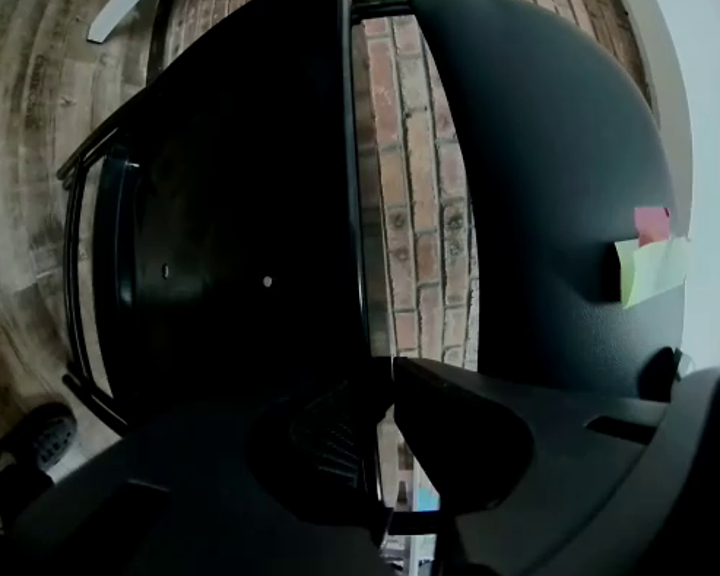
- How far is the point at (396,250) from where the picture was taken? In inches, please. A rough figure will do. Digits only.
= 18
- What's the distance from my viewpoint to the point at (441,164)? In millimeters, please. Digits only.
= 356
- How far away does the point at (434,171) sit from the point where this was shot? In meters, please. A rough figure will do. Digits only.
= 0.37
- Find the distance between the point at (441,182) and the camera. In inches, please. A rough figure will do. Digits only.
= 15
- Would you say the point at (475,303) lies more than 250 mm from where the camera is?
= yes
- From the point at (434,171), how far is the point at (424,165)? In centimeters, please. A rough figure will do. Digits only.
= 2
